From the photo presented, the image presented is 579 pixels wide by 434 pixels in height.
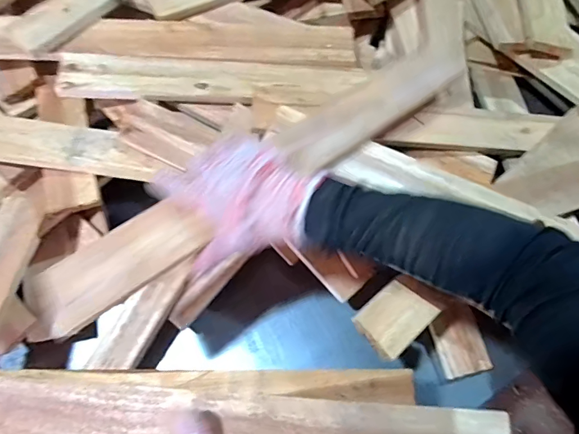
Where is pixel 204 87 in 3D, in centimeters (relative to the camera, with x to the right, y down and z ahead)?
(-11.0, -16.8, 56.4)

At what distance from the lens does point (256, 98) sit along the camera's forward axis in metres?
0.543

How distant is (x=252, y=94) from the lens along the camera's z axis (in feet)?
1.791

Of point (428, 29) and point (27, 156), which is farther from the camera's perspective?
point (428, 29)

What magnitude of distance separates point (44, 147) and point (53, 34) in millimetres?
146

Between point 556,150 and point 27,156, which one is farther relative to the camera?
point 556,150

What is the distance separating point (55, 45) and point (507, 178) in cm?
60.5

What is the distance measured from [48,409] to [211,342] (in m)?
0.232

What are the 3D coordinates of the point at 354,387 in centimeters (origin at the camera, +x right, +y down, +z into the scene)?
(6.4, 16.7, 42.7)

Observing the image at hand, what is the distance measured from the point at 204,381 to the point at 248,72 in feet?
1.259

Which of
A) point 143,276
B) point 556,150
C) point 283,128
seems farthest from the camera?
point 556,150

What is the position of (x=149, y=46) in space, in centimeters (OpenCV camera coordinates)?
(-18.8, -23.0, 58.5)

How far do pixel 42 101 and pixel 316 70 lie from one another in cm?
37.6

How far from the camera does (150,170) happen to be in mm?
541

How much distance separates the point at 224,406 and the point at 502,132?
1.673ft

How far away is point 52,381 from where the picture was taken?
1.391ft

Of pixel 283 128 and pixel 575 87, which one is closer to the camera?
pixel 283 128

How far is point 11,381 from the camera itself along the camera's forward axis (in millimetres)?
422

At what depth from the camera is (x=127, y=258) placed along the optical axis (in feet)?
1.314

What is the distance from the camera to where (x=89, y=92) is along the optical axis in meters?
0.547

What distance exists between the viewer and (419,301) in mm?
477

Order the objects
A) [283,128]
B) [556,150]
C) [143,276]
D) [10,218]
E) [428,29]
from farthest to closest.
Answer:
[428,29], [556,150], [10,218], [283,128], [143,276]

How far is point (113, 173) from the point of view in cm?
54.3
